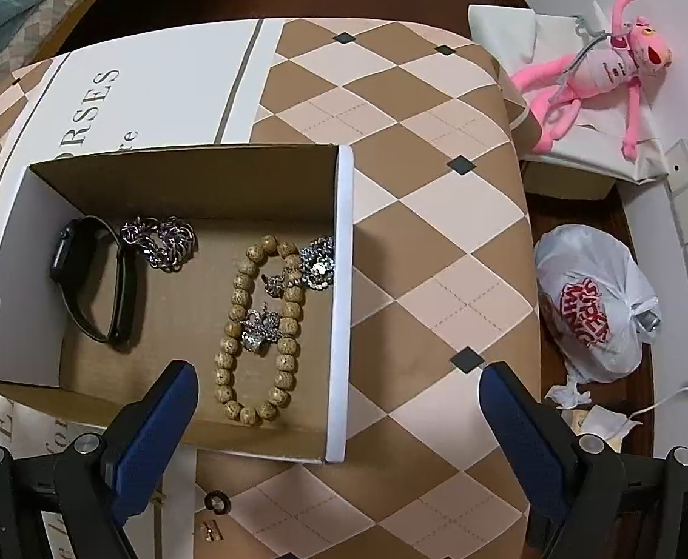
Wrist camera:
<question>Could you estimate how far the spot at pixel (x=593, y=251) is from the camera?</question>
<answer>Somewhere near 55.2 centimeters.</answer>
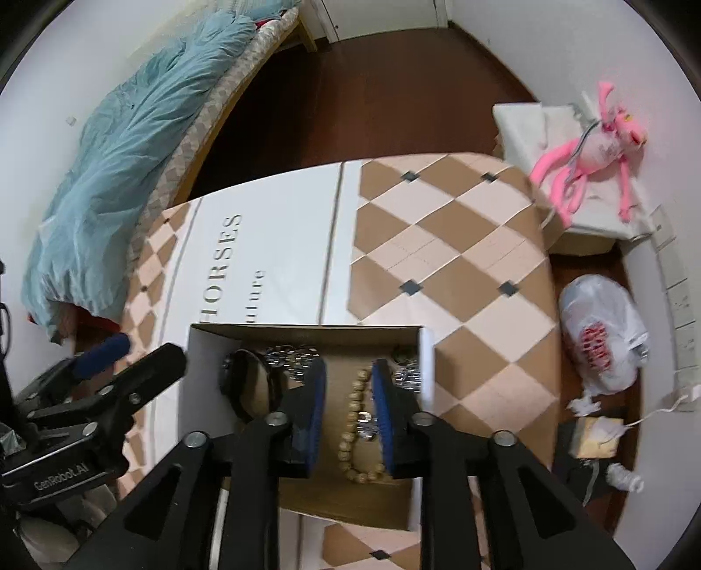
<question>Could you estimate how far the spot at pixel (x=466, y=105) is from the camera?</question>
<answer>Somewhere near 83.3 centimeters.</answer>
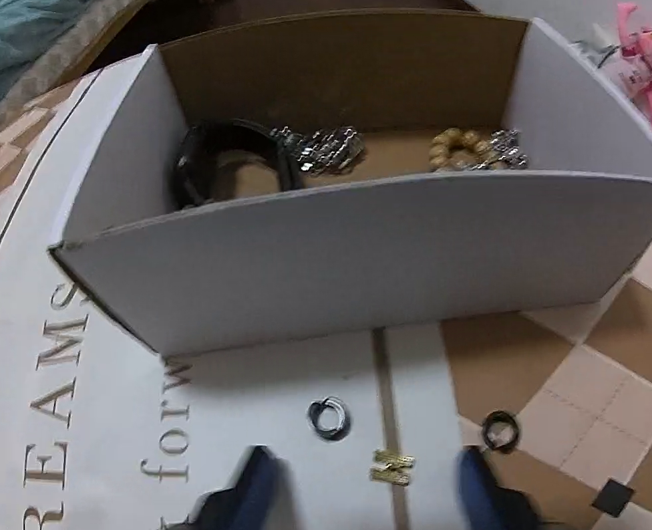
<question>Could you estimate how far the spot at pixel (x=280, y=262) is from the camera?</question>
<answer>Somewhere near 10.4 centimeters.</answer>
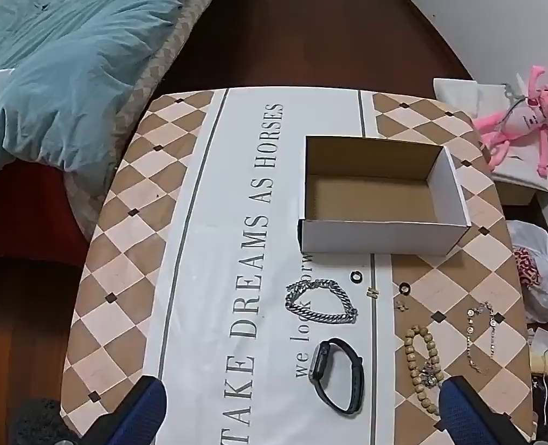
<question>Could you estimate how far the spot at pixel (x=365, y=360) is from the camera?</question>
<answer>Somewhere near 30.6 centimeters.</answer>
